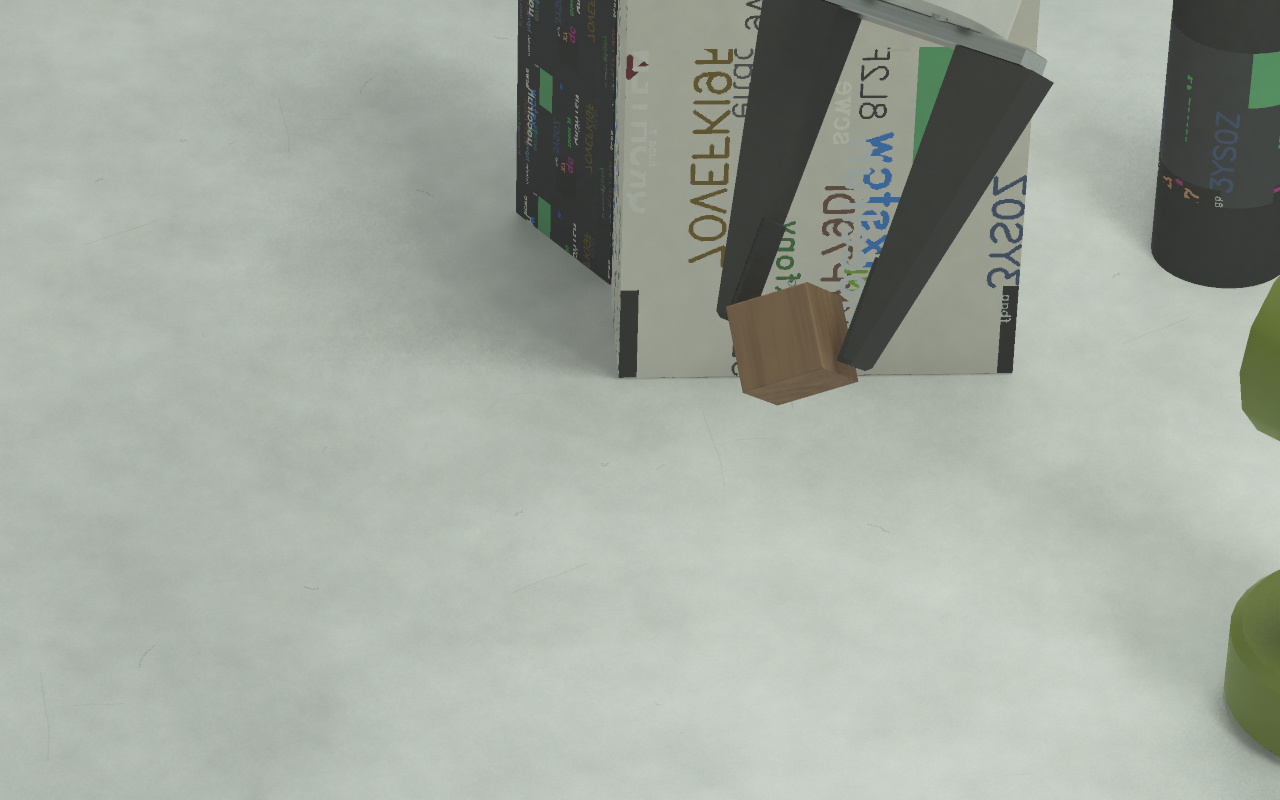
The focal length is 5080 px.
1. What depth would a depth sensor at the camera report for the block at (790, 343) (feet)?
5.0 ft
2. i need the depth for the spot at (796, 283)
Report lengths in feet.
6.8 ft
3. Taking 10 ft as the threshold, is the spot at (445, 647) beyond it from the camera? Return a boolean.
false
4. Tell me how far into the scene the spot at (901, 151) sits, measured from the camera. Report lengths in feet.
6.7 ft
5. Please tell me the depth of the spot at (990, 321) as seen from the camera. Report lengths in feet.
6.9 ft
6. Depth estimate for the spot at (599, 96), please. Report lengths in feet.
7.0 ft
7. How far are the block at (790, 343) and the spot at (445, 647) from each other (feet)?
1.5 ft
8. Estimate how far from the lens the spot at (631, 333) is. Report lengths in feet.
6.9 ft
